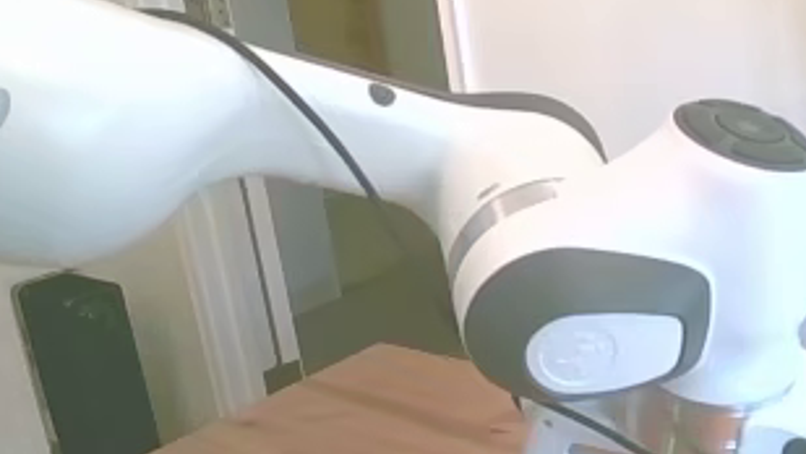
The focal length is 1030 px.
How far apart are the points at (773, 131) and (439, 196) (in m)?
0.171
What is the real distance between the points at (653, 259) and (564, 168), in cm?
7.3
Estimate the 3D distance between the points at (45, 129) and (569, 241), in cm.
20.6
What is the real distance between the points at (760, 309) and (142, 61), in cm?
28.0
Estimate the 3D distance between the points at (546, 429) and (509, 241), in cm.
16.6
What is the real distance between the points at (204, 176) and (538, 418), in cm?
23.3
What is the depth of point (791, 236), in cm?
45.2
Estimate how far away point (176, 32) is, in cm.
41.9
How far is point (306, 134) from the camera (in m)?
0.494
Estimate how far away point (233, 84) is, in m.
0.438
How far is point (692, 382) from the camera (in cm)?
49.4
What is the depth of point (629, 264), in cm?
43.8
